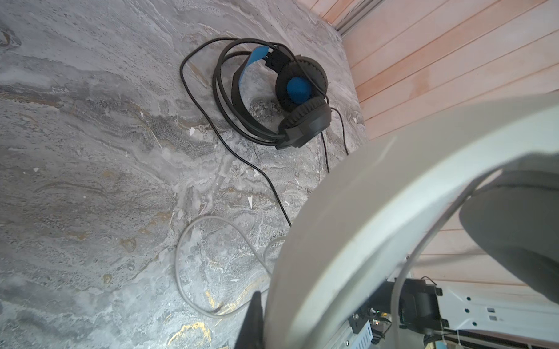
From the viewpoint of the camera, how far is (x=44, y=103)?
0.646 feet

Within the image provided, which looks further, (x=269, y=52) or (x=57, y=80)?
(x=269, y=52)

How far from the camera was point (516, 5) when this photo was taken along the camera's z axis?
539 millimetres

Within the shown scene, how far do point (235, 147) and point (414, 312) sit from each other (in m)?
0.440

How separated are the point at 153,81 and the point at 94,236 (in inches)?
7.53

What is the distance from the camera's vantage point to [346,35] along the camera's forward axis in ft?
2.657

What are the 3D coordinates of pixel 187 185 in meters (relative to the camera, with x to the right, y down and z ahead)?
(-0.123, 0.015, 0.271)

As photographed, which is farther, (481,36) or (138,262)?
(481,36)

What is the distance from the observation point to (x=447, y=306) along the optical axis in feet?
1.196

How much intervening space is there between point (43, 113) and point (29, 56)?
55mm

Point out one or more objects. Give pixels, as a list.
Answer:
- black headphones (301,99)

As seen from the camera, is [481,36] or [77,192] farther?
[481,36]

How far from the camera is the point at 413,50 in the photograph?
0.679 metres

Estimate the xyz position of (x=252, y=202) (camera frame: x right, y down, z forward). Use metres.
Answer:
(-0.046, 0.043, 0.336)

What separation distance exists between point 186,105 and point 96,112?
4.15 inches

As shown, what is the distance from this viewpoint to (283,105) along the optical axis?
0.442 meters

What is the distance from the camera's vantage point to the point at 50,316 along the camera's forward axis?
164 mm

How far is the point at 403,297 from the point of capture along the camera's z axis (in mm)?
414
